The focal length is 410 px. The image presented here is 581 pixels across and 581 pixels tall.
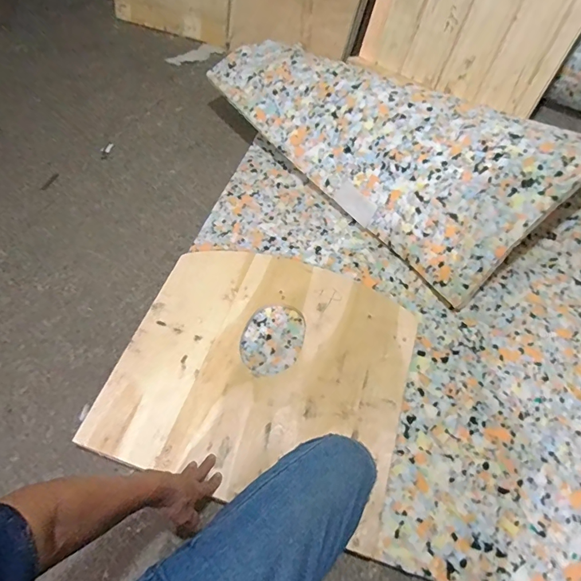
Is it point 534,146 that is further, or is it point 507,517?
point 534,146

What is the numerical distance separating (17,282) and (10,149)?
65.2cm

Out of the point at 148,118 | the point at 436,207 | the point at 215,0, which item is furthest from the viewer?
the point at 215,0

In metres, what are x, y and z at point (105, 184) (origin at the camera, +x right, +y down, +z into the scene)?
(-0.553, -0.318, 1.214)

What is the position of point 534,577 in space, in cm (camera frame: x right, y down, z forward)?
(39.3, 46.1, 65.2)

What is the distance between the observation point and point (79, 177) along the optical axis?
123.5cm

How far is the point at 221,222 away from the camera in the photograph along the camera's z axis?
1.075m

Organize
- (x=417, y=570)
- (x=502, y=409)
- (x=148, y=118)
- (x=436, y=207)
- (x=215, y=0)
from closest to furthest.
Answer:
(x=417, y=570), (x=502, y=409), (x=436, y=207), (x=148, y=118), (x=215, y=0)

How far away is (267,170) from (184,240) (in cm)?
32.3

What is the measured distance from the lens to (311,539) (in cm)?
53.5

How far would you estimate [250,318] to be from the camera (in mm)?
907

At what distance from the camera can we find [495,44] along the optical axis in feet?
3.529

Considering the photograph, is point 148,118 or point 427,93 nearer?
point 427,93

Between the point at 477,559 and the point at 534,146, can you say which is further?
the point at 534,146

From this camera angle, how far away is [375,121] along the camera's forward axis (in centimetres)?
103.1

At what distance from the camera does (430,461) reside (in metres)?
0.747

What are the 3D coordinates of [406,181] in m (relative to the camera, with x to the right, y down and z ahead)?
(0.273, -0.257, 0.955)

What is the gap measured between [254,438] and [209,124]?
106.7 centimetres

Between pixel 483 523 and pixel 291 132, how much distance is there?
1.004 meters

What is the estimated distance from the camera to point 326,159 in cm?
108.0

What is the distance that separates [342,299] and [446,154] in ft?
1.322

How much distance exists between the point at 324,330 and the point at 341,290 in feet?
0.375

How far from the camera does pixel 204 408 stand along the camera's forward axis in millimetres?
791
